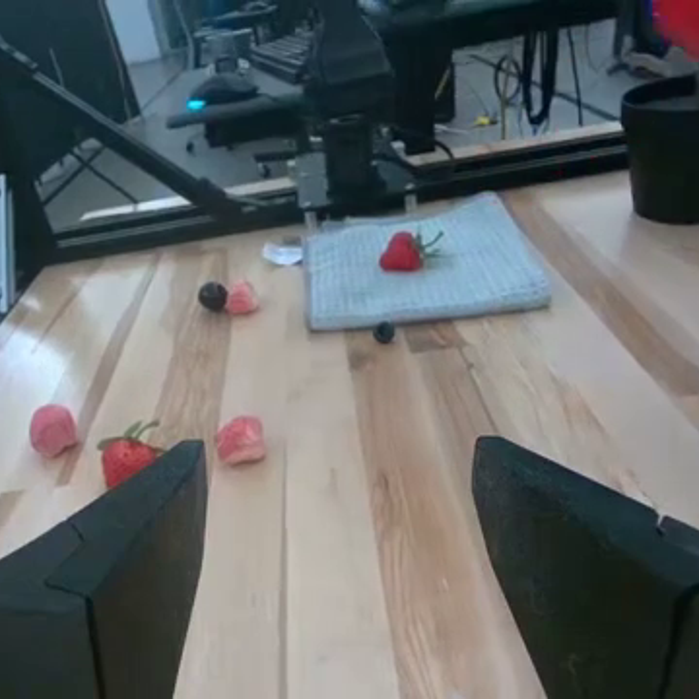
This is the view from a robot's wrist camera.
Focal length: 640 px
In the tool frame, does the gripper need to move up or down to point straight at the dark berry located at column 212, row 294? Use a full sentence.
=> To aim directly at the dark berry located at column 212, row 294, the end effector must shift, in its own frame, down.
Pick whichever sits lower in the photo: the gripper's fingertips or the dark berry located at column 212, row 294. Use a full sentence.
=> In the photo, the gripper's fingertips appear lower than the dark berry located at column 212, row 294.
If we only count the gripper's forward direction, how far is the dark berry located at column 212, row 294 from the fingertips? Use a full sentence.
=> The gripper's remaining advance to be level with the dark berry located at column 212, row 294 is 0.419 meters.
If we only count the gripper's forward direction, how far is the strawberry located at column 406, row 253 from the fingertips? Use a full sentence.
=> The gripper's remaining advance to be level with the strawberry located at column 406, row 253 is 0.417 meters.
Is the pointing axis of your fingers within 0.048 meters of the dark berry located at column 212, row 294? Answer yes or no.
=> no
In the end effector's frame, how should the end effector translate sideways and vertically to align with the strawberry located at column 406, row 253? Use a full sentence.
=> In gripper coordinates, pointing the fingers straight at the strawberry located at column 406, row 253 calls for a shift of 0.092 meters to the right and 0.051 meters down.
